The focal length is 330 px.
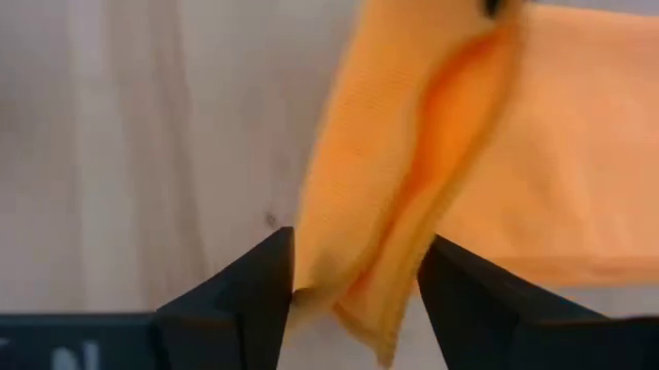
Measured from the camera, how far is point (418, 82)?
0.106 meters

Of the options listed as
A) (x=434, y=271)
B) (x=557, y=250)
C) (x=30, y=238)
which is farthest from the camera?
(x=557, y=250)

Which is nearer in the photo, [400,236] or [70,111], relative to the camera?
[400,236]

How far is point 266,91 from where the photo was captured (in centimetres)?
15.4

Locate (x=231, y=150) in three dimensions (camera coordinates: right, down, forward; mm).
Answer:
(-44, -16, 147)

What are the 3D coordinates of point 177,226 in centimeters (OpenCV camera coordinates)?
(-6.4, 1.7, 13.8)

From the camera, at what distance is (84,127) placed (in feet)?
0.460

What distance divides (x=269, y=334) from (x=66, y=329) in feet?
0.174

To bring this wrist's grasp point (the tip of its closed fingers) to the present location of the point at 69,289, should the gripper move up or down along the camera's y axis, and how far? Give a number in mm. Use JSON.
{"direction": "down", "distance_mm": 22}

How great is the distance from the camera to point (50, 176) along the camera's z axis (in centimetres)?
13.5

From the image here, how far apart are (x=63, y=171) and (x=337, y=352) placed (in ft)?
0.447

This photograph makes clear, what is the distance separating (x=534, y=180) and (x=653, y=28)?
125 millimetres

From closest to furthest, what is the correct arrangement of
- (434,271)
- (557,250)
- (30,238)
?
(434,271), (30,238), (557,250)

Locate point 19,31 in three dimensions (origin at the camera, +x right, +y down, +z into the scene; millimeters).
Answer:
(-137, -68, 144)

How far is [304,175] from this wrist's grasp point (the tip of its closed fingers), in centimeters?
5.1

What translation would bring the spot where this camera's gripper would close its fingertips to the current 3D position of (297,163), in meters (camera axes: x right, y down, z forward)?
(-0.025, -0.028, 0.040)

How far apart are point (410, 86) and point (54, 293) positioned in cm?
15.3

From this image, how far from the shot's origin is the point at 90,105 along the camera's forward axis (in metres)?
0.143

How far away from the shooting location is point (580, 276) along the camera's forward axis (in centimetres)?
15.4

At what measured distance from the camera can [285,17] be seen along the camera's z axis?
0.534 ft

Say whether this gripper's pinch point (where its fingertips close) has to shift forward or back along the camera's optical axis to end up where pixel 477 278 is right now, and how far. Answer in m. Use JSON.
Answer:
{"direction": "back", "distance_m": 0.039}

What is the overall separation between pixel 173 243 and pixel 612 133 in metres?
0.224

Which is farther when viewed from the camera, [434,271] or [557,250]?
[557,250]

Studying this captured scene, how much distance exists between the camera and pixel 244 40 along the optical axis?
15.8cm

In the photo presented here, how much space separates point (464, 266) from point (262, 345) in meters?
0.050

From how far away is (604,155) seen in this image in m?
0.170

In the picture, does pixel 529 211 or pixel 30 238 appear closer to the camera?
pixel 30 238
